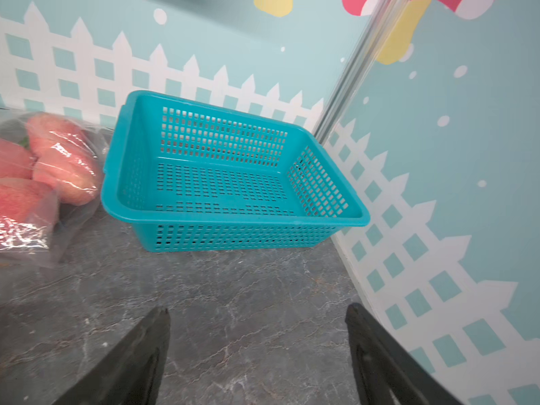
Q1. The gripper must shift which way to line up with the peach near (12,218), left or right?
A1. left

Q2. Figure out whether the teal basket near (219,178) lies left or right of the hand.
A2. left

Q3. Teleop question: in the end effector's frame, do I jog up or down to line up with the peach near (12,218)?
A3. down

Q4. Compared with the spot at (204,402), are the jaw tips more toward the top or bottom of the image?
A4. top

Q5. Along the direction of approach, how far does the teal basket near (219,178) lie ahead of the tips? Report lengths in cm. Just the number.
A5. 36.1

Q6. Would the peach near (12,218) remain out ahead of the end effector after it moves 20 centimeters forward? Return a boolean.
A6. false

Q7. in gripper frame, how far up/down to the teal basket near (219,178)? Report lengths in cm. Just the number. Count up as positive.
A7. -8.6

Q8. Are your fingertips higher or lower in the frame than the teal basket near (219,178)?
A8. lower

